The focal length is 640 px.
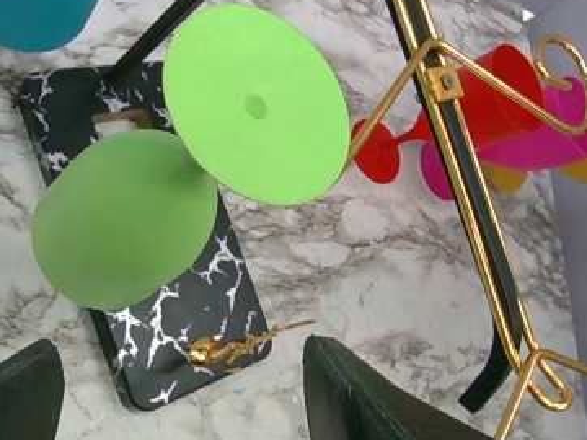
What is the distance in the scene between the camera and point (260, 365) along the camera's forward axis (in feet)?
1.768

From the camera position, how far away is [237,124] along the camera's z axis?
0.217m

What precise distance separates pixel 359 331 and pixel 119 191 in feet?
1.310

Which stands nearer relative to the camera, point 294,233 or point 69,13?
point 69,13

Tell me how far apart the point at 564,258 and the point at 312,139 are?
2.619 ft

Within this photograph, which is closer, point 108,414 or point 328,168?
point 328,168

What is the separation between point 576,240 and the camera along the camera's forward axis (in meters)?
0.936

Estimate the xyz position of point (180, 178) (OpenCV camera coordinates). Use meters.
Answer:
(-0.048, -0.017, 0.266)

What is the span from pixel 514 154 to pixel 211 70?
1.754 feet

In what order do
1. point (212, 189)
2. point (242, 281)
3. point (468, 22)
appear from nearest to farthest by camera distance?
point (212, 189) < point (242, 281) < point (468, 22)

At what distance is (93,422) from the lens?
431 millimetres

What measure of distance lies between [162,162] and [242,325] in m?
0.270

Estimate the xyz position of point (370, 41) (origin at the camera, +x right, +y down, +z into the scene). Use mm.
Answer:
(86, -203, 764)

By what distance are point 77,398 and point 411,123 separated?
50.8 cm

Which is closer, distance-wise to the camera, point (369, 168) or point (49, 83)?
point (49, 83)

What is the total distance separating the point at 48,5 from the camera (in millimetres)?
312

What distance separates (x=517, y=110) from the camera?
1.977 feet

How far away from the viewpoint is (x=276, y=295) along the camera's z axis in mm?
572

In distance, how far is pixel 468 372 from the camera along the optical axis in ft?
2.356

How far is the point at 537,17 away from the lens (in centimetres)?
106.3

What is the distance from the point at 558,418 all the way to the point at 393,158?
0.386 metres

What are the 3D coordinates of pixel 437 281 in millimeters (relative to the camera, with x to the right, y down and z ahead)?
(157, 68, 726)

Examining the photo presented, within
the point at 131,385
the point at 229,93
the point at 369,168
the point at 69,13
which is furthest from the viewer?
the point at 369,168
